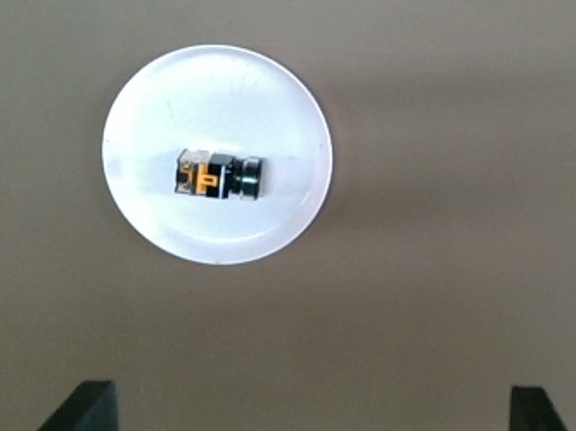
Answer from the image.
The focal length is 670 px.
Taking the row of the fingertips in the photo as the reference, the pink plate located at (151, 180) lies above it.
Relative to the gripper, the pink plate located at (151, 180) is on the left.
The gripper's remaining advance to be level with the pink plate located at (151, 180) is 16 in.
